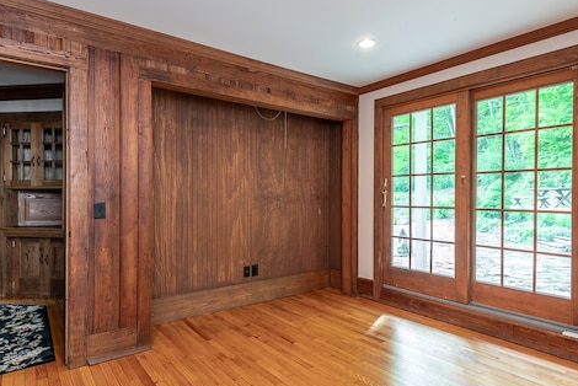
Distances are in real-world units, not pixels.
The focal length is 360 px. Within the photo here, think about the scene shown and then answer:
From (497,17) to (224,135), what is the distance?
2.64m

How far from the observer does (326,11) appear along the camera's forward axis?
2613mm

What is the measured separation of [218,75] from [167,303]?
7.24 feet

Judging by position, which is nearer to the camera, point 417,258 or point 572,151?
point 572,151

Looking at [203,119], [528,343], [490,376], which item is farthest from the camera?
[203,119]

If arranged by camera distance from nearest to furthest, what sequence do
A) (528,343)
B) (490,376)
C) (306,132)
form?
(490,376) → (528,343) → (306,132)

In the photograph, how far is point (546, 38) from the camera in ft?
9.50

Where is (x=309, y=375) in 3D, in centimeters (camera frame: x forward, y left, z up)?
(245, -14, -126)

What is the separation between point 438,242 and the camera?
3700 millimetres

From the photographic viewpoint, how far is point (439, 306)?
355 centimetres

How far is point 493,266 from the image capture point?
3303 millimetres

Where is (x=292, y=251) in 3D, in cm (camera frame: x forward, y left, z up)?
(445, -4, -73)

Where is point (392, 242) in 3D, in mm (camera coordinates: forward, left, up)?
(4162, -1206, -582)

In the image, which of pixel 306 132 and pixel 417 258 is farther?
pixel 306 132

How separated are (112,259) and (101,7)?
5.92 ft

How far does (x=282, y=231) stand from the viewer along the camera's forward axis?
4.37 metres

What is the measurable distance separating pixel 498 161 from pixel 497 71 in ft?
2.59

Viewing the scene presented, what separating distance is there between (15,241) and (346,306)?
4.07 metres

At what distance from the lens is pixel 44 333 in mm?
3198

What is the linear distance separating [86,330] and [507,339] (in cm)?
338

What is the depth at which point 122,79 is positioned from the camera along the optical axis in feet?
9.26

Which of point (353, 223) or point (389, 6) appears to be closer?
point (389, 6)

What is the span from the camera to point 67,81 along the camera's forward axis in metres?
2.63
